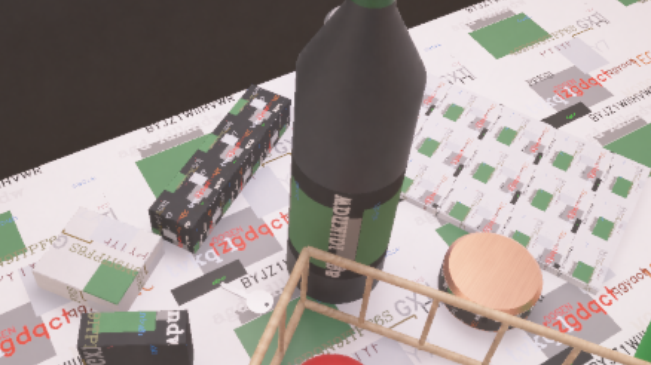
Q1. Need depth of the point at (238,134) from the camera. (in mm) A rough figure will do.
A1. 715

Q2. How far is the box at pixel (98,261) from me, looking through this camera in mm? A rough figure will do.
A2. 626

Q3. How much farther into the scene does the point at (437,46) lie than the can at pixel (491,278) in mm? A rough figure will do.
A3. 243

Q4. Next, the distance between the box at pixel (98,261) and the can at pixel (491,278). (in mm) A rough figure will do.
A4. 334

